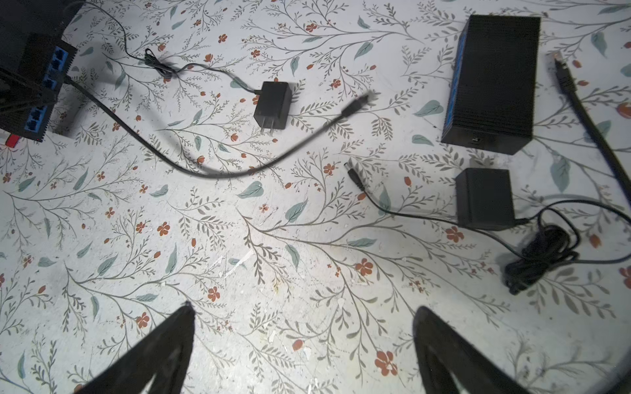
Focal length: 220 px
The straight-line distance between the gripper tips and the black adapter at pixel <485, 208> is 7.5 inches.
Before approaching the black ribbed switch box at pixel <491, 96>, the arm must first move 7.5 inches to the right and 2.7 inches up.
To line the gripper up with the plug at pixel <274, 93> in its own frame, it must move 2.6 inches up.
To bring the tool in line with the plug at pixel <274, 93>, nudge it left.
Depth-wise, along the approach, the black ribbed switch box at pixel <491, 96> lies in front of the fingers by 6.8 inches.
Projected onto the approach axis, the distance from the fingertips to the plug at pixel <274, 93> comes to 9.3 inches.
